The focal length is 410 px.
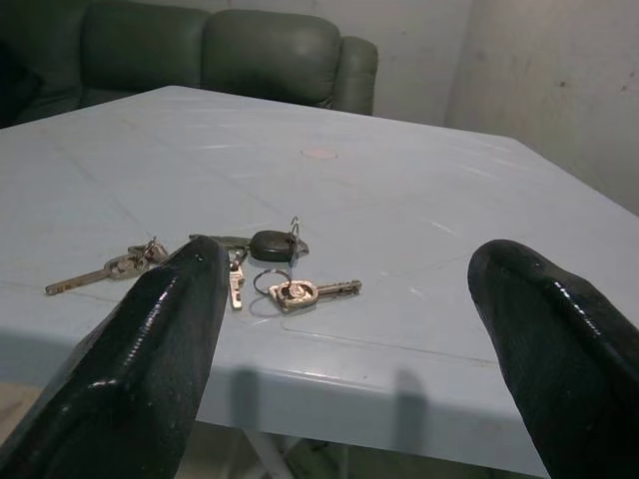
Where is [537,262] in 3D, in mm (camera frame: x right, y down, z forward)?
(44, 7, 82)

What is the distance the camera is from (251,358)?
0.204m

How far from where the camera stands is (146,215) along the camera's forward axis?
331 mm

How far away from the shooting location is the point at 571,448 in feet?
0.219

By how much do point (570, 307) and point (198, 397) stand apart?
70mm

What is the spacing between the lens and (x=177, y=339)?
68 mm

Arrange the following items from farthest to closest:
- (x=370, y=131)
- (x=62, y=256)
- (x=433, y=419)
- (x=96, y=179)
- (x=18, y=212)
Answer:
1. (x=370, y=131)
2. (x=96, y=179)
3. (x=18, y=212)
4. (x=62, y=256)
5. (x=433, y=419)

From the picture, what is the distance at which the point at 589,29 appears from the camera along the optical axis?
0.861m

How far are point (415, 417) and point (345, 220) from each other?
0.658ft

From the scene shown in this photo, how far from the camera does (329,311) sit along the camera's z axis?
244 millimetres

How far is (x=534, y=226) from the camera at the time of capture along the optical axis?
41.3 centimetres

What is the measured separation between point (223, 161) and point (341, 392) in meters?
0.350

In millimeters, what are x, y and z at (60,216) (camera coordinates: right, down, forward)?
(-202, -10, 313)

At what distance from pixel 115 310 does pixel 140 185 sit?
13.99 inches

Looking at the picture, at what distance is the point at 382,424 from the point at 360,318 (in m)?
0.062

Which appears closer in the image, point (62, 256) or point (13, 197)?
point (62, 256)

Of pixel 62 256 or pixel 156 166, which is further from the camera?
pixel 156 166

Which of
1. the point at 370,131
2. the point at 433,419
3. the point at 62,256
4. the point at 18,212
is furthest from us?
the point at 370,131

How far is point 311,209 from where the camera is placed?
383mm

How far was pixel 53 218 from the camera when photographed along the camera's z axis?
12.16 inches

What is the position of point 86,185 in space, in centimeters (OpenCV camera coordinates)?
(-21.6, -4.1, 37.2)

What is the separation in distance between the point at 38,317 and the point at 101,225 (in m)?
0.108

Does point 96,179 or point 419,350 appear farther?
point 96,179
